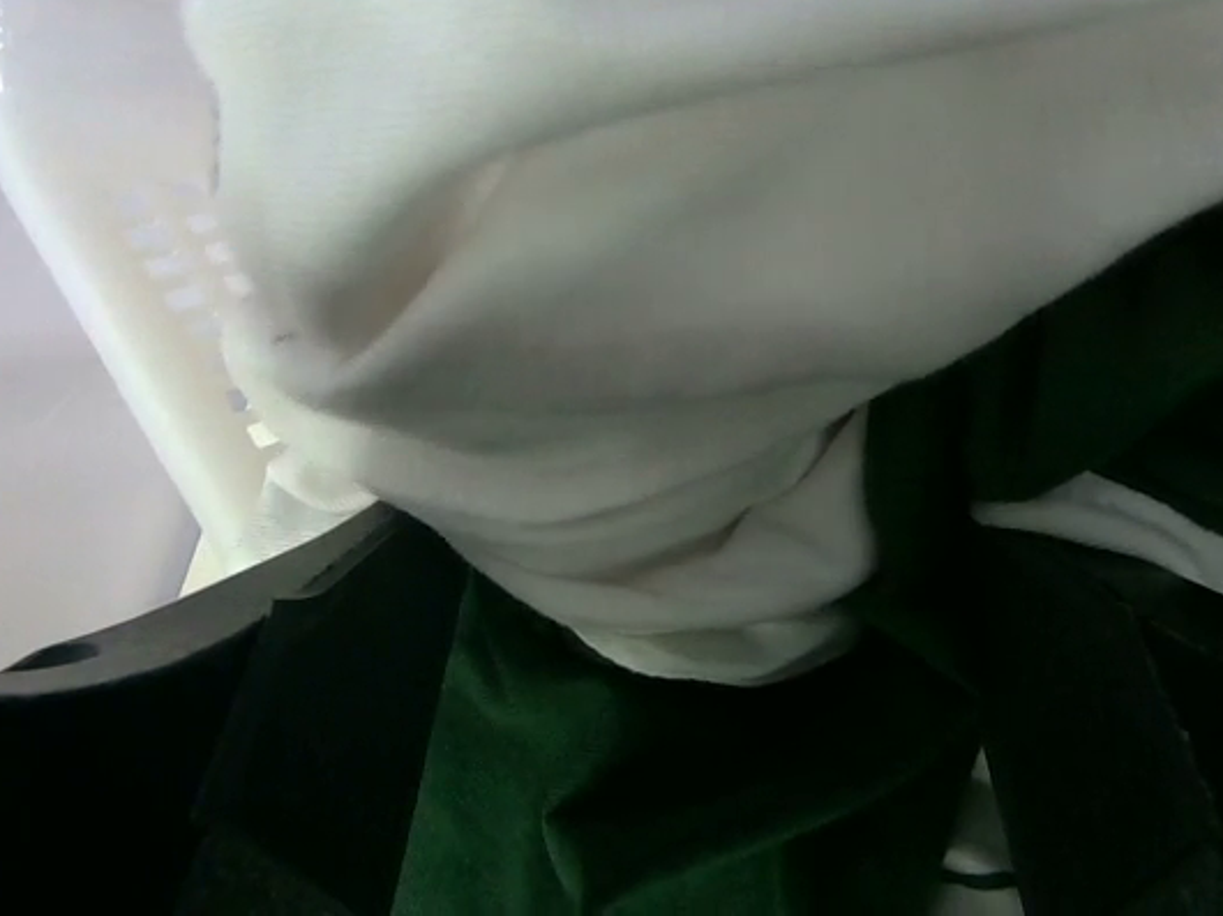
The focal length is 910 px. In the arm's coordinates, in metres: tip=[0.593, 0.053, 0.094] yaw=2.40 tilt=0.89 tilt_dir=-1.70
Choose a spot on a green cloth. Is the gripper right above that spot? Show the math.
Green cloth: pixel (661, 804)
Spot straight below the gripper: (702, 489)
Gap right in the picture ≈ 0.008 m (as if seen from straight overhead; perspective puts the point's pixel left of the landing spot)
Gap up in the picture ≈ -0.041 m
Picture right, in the arm's axes = (cos(yaw), sin(yaw)) = (cos(2.40), sin(2.40)) = (-0.737, 0.675)
Picture up, in the arm's axes = (-sin(yaw), cos(yaw)) = (-0.675, -0.737)
Move = gap right * picture right + gap up * picture up = 0.008 * (-0.737, 0.675) + (-0.041) * (-0.675, -0.737) = (0.022, 0.036) m
Target = tip + move = (0.593, 0.053) + (0.022, 0.036) = (0.615, 0.089) m
Distance to move = sqrt(0.022^2 + 0.036^2) = 0.042 m
Lined up (within 0.02 m)? 0.042 >= 0.02, so no
